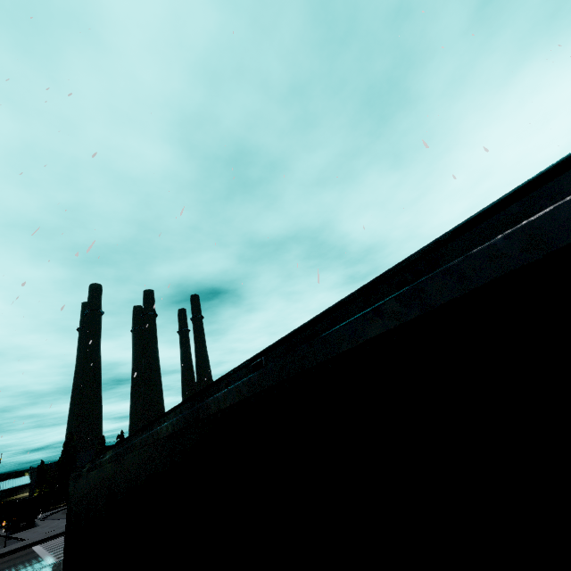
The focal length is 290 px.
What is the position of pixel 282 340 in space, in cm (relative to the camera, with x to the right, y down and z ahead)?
(-2, 32, 167)

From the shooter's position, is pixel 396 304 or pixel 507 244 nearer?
pixel 507 244

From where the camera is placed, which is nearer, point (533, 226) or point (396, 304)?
point (533, 226)

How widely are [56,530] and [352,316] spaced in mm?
43342

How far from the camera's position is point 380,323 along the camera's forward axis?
118 cm

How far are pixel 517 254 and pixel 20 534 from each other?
5467 cm

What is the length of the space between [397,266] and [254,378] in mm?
1151

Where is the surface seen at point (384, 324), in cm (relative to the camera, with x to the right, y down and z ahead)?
(41, 16, 117)

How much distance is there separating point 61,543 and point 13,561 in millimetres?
2672

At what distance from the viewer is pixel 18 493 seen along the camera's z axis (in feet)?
248

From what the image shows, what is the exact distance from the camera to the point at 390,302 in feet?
3.81

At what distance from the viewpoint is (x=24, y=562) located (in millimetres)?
18891

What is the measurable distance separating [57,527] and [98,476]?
130 ft

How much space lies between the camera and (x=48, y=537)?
2533 centimetres

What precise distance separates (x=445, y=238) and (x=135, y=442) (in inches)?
168

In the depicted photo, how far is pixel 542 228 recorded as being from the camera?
82 cm

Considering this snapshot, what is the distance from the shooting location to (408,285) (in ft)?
3.82

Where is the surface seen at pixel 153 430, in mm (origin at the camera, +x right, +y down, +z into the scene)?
(-1507, 1649, 3248)

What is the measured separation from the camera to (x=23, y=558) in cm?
2020

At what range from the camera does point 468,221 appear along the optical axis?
3.19ft
